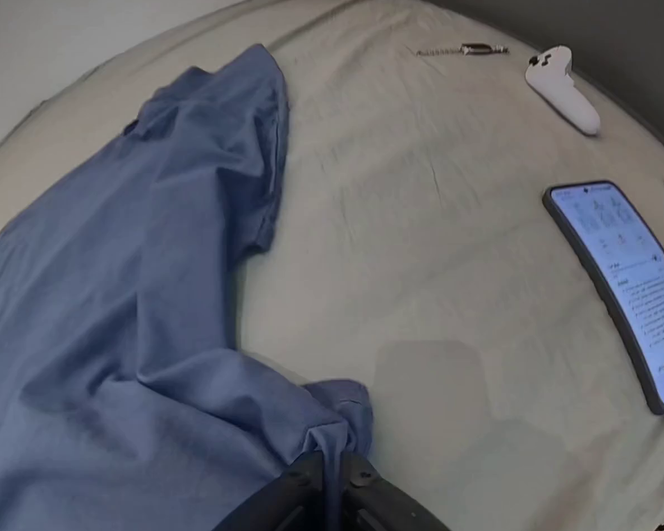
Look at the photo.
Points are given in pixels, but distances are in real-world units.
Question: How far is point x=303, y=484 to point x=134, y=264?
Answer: Measured in 3D, the distance from point x=303, y=484 to point x=134, y=264 is 18.8 cm.

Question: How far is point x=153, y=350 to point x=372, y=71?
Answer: Measured in 3D, the distance from point x=153, y=350 to point x=372, y=71 is 34.1 cm.

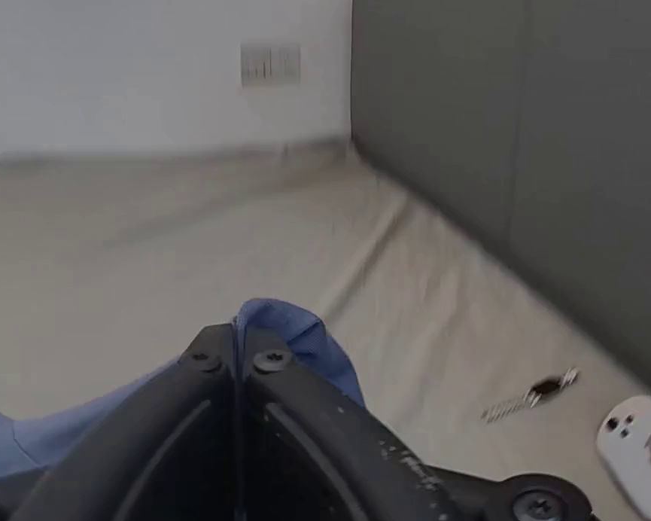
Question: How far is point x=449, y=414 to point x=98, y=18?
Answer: Measured in 3D, the distance from point x=449, y=414 to point x=98, y=18 is 121.0 cm.

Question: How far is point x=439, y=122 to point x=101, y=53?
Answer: Measured in 3D, the distance from point x=439, y=122 to point x=101, y=53 is 92.1 cm.

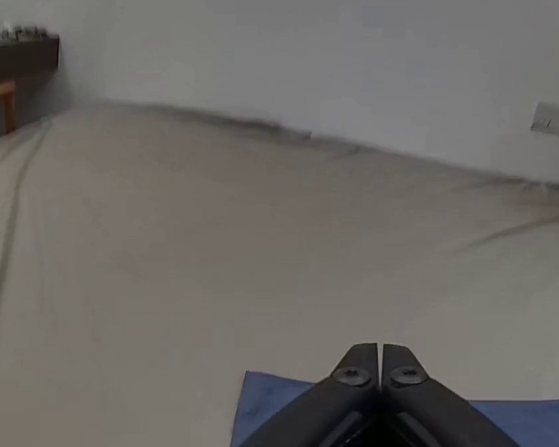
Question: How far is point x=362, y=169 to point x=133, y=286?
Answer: Measured in 3D, the distance from point x=362, y=169 to point x=133, y=286 is 75.2 cm.

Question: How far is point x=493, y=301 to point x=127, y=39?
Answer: Measured in 3D, the distance from point x=493, y=301 to point x=127, y=39 is 146.8 cm.

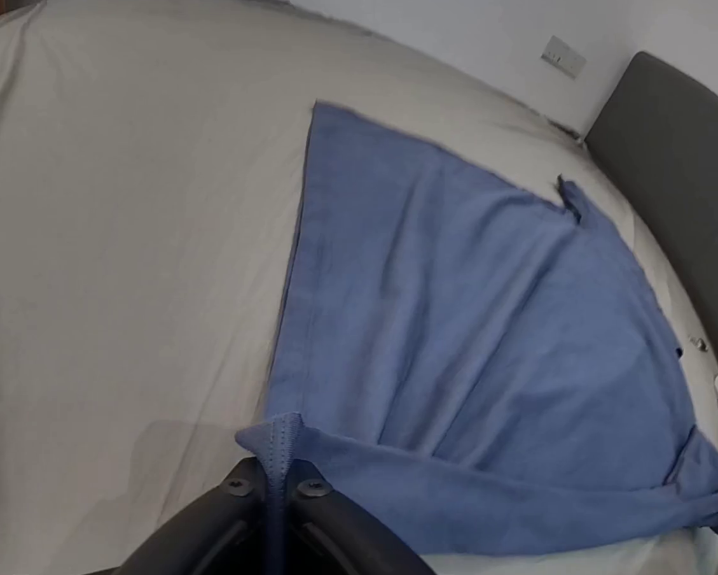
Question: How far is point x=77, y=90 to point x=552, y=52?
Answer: Measured in 3D, the distance from point x=77, y=90 to point x=552, y=52 is 146.6 cm.

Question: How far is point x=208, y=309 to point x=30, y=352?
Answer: Measured in 3D, the distance from point x=208, y=309 to point x=30, y=352 is 11.2 cm.

